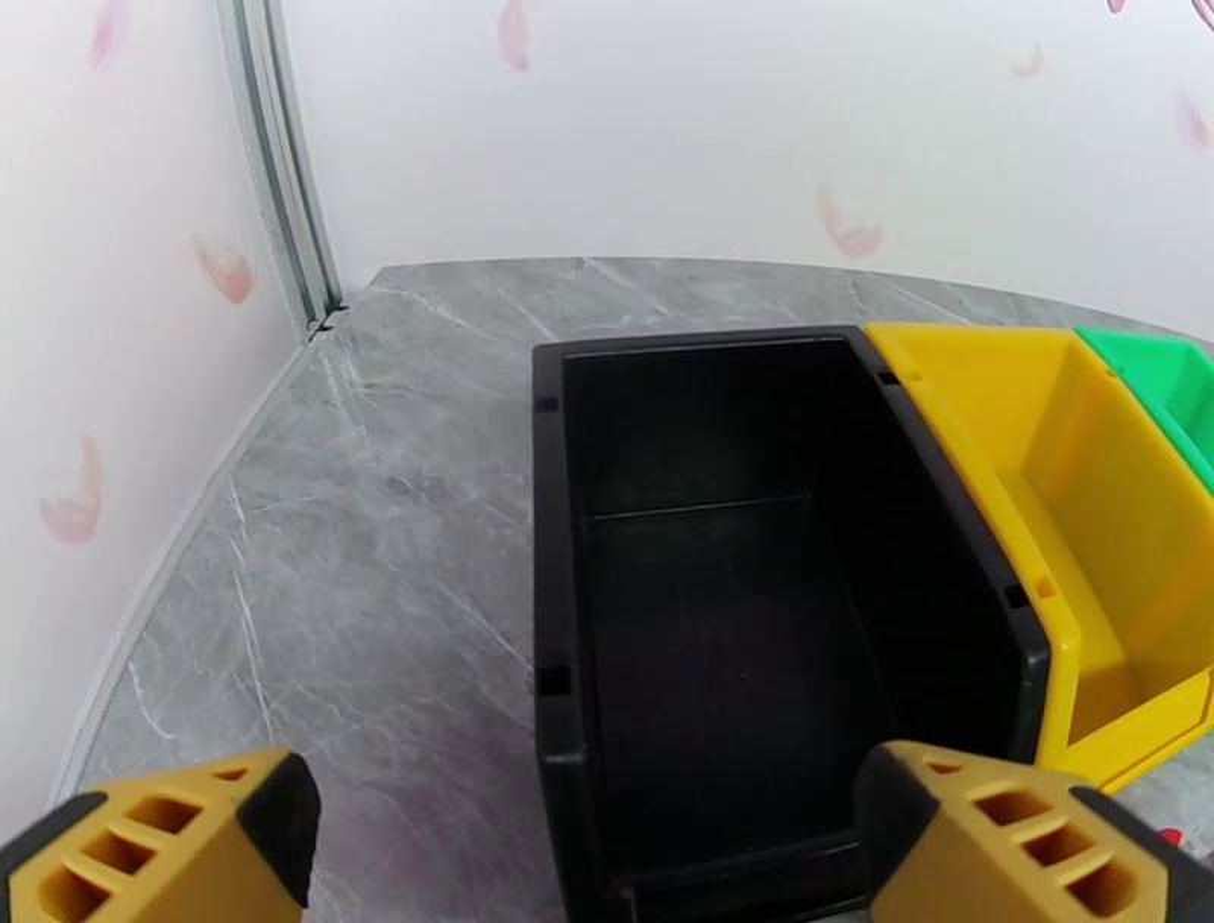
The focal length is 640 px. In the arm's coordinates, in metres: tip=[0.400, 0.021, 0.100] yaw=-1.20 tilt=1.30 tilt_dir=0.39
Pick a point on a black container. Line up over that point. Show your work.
Black container: pixel (777, 591)
Going straight down, the gripper lands at: (610, 842)
Gap right in the picture ≈ 0.062 m
Gap up in the picture ≈ 0.104 m
Picture right, in the arm's axes = (cos(yaw), sin(yaw)) = (cos(-1.20), sin(-1.20)) = (0.362, -0.932)
Picture up, in the arm's axes = (-sin(yaw), cos(yaw)) = (0.932, 0.362)
Move = gap right × picture right + gap up × picture up = 0.062 × (0.362, -0.932) + 0.104 × (0.932, 0.362) = (0.119, -0.020) m
New position = tip + move = (0.400, 0.021) + (0.119, -0.020) = (0.519, 0.001) m
Length of the move = √(0.119² + (-0.020)²) = 0.121 m
Already lined up (within 0.02 m)? 0.121 ≥ 0.02, so no
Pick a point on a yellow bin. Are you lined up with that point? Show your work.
Yellow bin: pixel (1097, 513)
Going straight down, the gripper lands at: (610, 842)
Gap right in the picture ≈ 0.212 m
Gap up in the picture ≈ 0.104 m
Picture right, in the arm's axes = (cos(yaw), sin(yaw)) = (cos(-1.20), sin(-1.20)) = (0.362, -0.932)
Picture up, in the arm's axes = (-sin(yaw), cos(yaw)) = (0.932, 0.362)
Move = gap right × picture right + gap up × picture up = 0.212 × (0.362, -0.932) + 0.104 × (0.932, 0.362) = (0.174, -0.160) m
New position = tip + move = (0.400, 0.021) + (0.174, -0.160) = (0.574, -0.139) m
Length of the move = √(0.174² + (-0.160)²) = 0.236 m
Lined up (within 0.02 m)? 0.236 ≥ 0.02, so no
